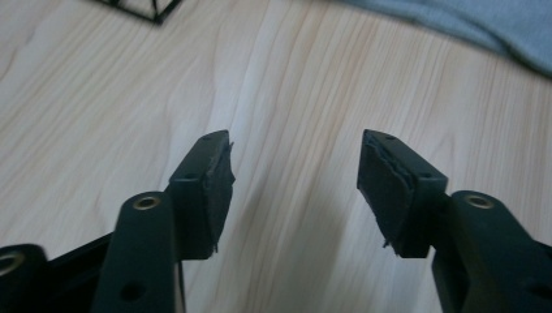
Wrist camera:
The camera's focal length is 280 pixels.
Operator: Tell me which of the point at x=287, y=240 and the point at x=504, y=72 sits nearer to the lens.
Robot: the point at x=287, y=240
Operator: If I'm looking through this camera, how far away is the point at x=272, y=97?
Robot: 145 mm
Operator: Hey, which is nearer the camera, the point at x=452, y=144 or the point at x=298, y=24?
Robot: the point at x=452, y=144
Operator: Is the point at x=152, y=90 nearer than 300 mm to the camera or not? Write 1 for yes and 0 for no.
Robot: 1
